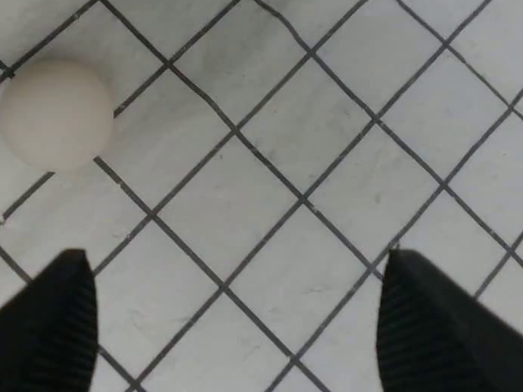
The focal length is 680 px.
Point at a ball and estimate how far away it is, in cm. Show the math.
Location: (57, 101)
Edges: (0, 116), (113, 116)
Span in the image = 113 − 0 = 113 px
Physical span ≈ 3.9 cm
Distance from the camera = focal length × physical span / span in the image = 680 × 3.9 / 113 = 23.5 cm
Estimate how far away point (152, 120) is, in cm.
27.4
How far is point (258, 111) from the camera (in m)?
0.284
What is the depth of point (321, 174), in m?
0.284
